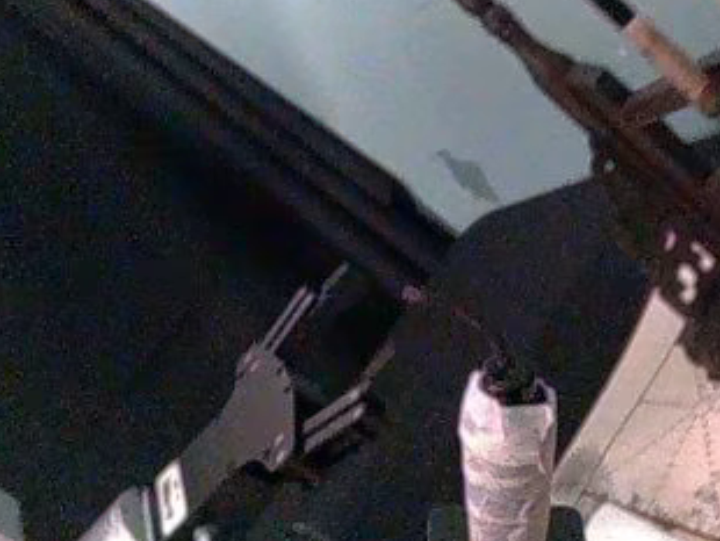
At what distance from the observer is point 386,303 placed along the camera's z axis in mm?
971

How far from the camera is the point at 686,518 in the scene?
0.33 meters

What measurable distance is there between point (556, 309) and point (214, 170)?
0.50 m

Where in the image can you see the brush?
(507,460)

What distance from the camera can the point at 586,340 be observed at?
1.648 feet

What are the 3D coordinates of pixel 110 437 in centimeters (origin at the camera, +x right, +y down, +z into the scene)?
(-24.1, 16.3, 93.0)

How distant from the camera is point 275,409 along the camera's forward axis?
42.4 centimetres

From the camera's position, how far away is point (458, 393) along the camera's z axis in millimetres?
637

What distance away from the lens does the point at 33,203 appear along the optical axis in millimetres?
946

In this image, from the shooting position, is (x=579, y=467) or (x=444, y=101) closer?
(x=579, y=467)

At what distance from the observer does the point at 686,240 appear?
14.16 inches

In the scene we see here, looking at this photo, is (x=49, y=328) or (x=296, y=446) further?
(x=49, y=328)

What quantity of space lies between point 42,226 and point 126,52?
0.20m

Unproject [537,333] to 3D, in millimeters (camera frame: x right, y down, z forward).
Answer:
(114, 40, 575)

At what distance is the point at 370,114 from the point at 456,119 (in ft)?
0.42

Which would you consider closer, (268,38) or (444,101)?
(444,101)

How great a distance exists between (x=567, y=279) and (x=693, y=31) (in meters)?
0.18

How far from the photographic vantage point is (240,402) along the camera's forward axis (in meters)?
0.45
